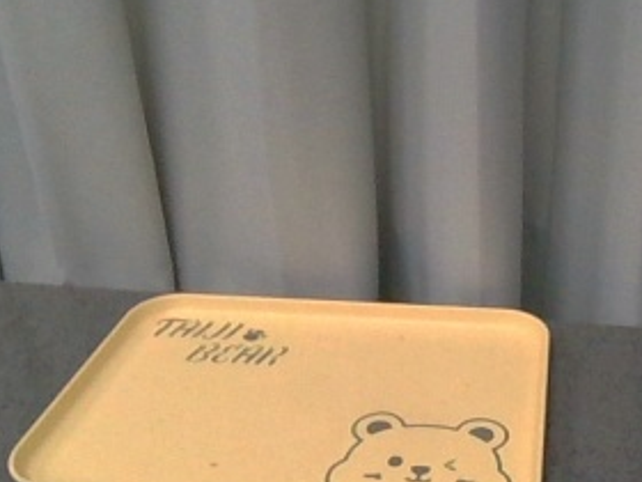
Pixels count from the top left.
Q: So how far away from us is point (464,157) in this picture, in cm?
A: I'd estimate 64.5 centimetres.
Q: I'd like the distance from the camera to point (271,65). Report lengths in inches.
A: Somewhere near 25.1 inches.
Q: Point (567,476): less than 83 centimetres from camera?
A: Yes
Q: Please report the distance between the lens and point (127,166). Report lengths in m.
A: Maybe 0.715 metres.
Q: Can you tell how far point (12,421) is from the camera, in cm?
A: About 61.9 centimetres.
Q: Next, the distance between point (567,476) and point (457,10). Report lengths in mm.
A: roughly 305 millimetres
